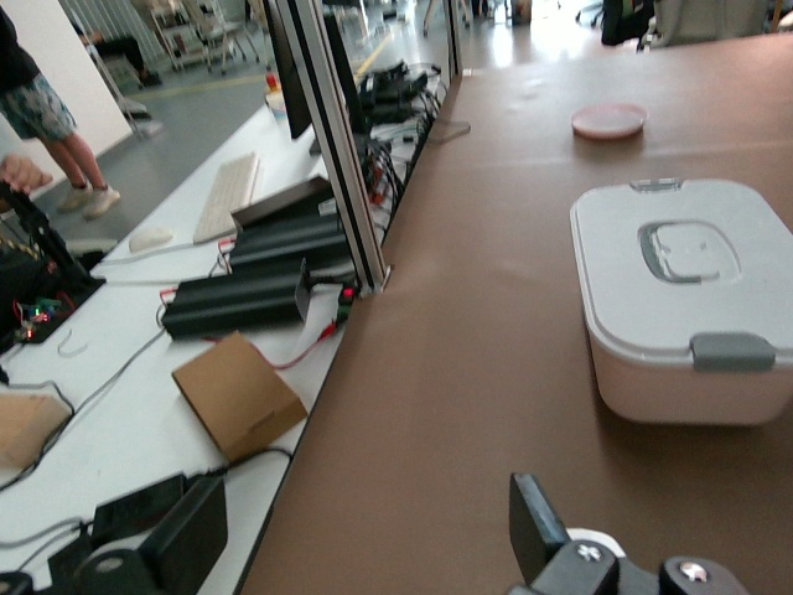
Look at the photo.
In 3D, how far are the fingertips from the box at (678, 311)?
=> 44.3 cm
